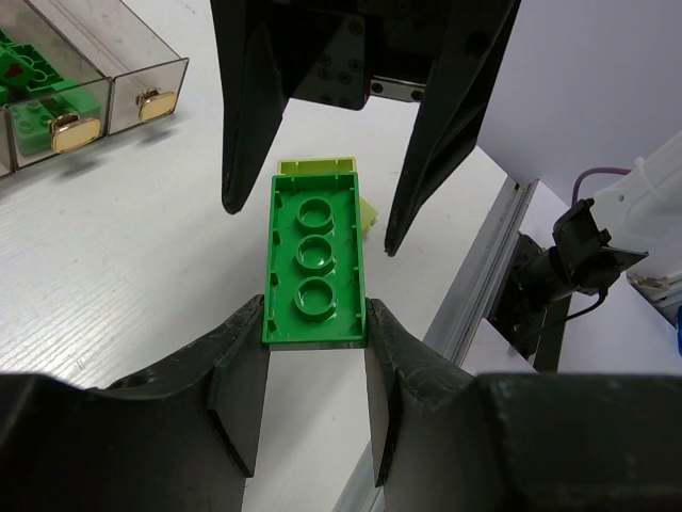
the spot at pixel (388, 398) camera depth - 8 centimetres
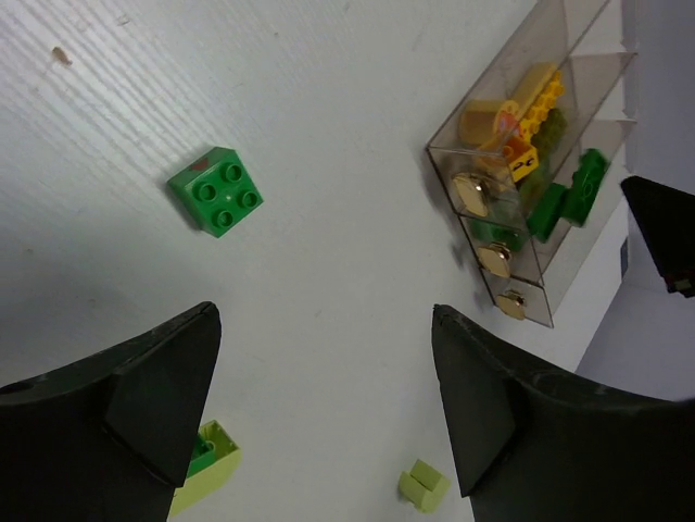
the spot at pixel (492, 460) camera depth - 9 centimetres
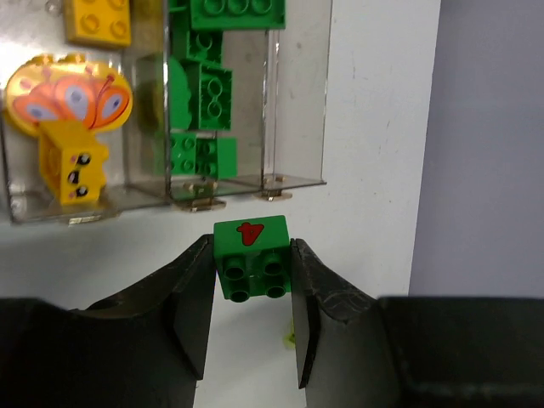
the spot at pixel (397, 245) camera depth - 62 centimetres
